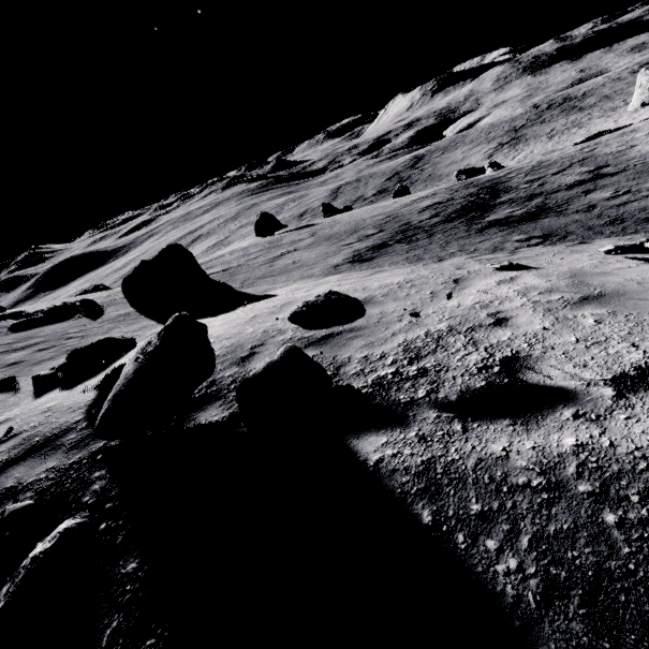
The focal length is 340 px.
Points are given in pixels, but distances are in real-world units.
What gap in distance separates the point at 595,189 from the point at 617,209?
3650 millimetres

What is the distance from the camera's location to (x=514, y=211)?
609 inches

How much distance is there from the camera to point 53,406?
618 centimetres

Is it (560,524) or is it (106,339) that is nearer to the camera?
(560,524)

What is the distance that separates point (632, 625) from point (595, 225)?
13.7m

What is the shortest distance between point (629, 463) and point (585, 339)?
2.00 metres

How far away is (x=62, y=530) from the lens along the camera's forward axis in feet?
10.8

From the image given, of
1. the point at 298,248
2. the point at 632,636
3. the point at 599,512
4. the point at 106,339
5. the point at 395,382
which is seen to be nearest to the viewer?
the point at 632,636

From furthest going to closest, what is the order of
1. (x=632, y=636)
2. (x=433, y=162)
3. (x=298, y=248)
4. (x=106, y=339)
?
(x=433, y=162) > (x=298, y=248) > (x=106, y=339) > (x=632, y=636)

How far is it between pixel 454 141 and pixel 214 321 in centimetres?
8590

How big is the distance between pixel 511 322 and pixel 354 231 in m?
15.8

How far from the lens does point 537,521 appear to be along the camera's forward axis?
7.48 feet

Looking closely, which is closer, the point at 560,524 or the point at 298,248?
the point at 560,524

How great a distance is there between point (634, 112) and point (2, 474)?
6714cm

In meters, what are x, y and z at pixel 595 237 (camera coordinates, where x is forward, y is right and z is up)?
(11.00, 8.78, 2.82)

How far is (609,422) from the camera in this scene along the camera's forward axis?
2.69m

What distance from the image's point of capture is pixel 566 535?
2182mm

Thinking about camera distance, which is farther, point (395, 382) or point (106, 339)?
point (106, 339)

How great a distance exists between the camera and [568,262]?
7.52m

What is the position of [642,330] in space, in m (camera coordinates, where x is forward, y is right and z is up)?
(3.86, 3.59, -0.07)

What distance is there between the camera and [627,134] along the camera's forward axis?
2338 cm

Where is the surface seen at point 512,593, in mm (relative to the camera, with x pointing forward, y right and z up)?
(2061, 1112, -1590)

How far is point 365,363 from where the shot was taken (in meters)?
4.87
